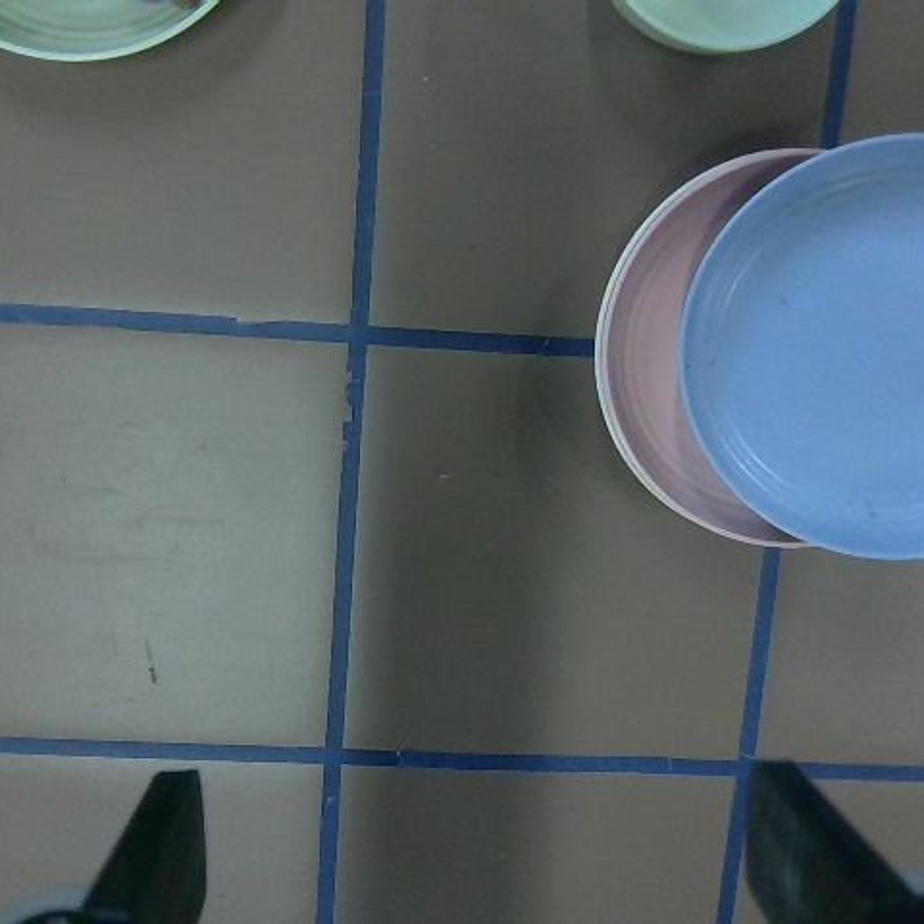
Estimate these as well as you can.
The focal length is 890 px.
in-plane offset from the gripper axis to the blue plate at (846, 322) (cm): right by 22.0 and up by 9.7
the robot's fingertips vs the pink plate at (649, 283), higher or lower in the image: lower
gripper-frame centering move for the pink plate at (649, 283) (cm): right by 11.6 and up by 11.7
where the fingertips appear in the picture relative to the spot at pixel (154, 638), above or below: below
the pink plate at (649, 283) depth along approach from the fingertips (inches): 12.7
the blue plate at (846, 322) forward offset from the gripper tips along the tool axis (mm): 324
